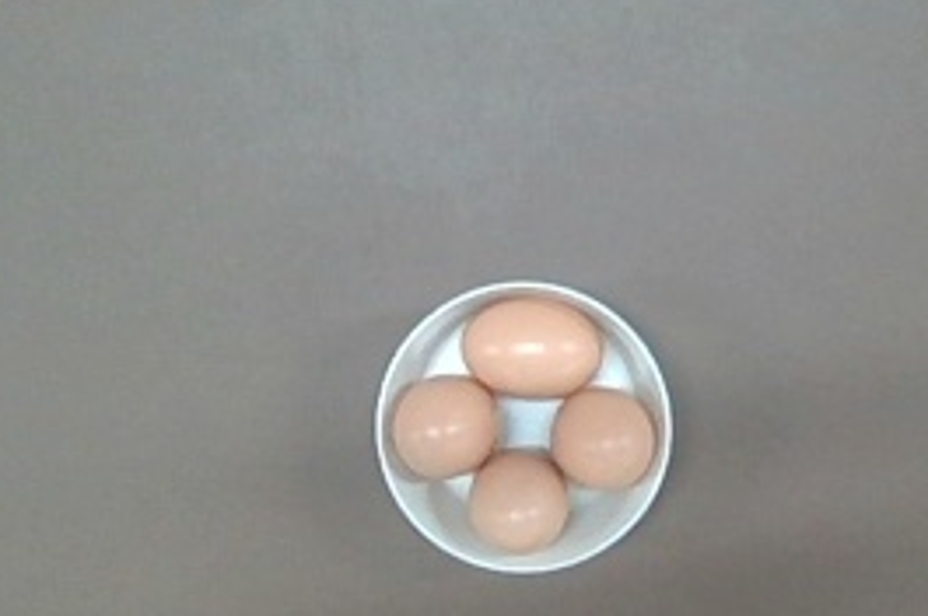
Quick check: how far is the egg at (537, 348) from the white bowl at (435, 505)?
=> 7.8 cm.
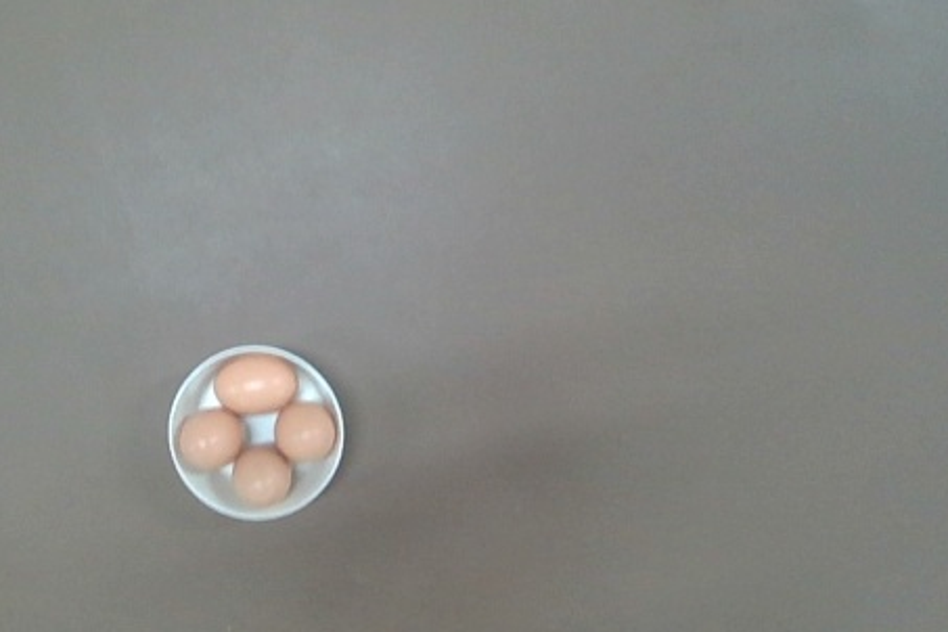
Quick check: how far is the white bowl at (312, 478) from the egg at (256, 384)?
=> 7.7 cm.
